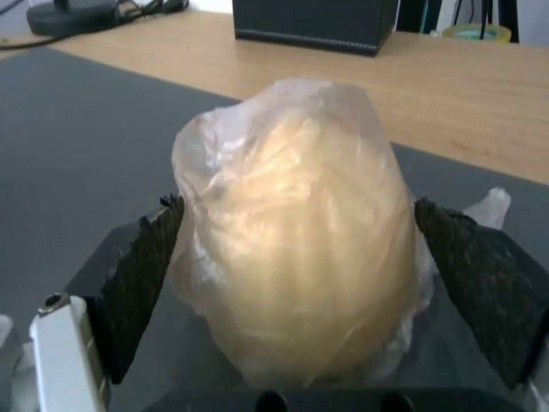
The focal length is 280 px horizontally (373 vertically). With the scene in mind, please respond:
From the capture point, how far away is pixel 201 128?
116mm

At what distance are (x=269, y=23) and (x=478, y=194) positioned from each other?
0.294 meters

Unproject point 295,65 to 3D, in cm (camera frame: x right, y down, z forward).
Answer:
(2.2, -10.8, 28.4)

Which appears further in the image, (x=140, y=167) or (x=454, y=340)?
(x=140, y=167)

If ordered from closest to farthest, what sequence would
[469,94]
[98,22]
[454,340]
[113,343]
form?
[113,343] → [454,340] → [469,94] → [98,22]

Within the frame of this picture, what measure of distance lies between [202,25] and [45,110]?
0.793ft

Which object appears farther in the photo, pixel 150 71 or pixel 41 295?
pixel 150 71

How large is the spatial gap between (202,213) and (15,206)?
13.5 centimetres

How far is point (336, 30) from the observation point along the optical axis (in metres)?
0.322

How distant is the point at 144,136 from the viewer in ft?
0.661

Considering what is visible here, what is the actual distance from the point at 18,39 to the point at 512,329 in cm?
59.1

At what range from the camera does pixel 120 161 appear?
0.597 ft

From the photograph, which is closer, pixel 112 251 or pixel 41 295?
pixel 112 251

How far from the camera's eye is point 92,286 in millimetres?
70

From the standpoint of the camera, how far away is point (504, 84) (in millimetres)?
236

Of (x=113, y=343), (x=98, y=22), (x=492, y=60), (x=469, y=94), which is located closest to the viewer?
(x=113, y=343)

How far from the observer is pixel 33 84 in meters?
0.276

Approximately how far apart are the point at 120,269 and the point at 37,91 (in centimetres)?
28.3

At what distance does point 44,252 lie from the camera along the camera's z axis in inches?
5.32

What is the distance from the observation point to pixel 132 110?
23.0 cm

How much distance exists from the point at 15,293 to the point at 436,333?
0.174 meters

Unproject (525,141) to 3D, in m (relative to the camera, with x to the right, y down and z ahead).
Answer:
(0.162, -0.032, 0.178)

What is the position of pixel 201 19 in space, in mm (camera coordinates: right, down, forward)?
(-116, -224, 445)
